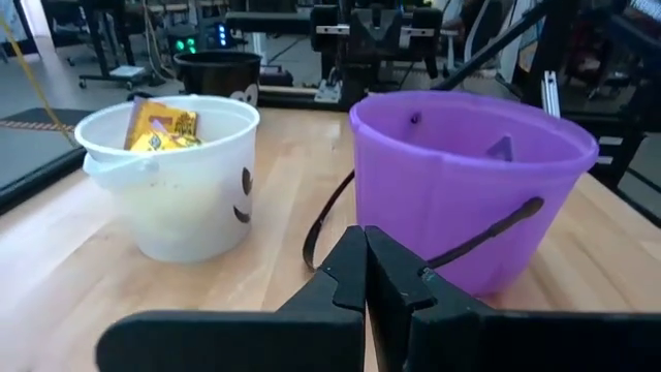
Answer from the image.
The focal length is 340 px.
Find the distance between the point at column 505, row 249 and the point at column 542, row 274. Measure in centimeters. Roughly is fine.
Around 11 cm.
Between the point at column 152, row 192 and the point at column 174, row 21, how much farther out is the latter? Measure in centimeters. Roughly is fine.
I'd say 396 cm.
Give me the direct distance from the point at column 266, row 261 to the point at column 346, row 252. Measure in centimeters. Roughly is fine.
It comes to 24 cm.
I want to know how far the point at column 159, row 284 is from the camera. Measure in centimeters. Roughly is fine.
That's 28 cm.
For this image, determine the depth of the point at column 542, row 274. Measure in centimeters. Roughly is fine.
Looks like 31 cm.
